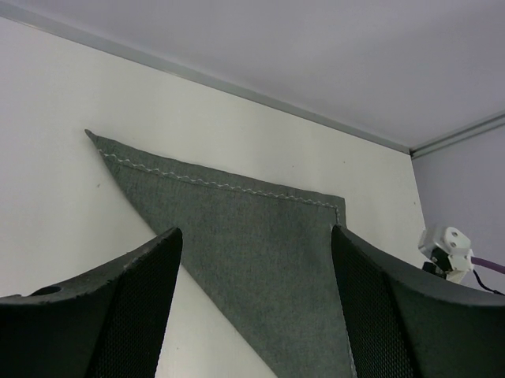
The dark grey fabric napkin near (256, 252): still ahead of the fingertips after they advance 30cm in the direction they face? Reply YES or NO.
NO
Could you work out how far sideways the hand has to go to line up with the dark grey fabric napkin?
Right by 0.2cm
